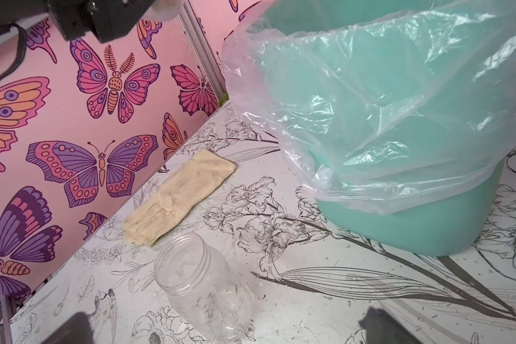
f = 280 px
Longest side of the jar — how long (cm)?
14 centimeters.
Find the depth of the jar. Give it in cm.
29 centimeters.
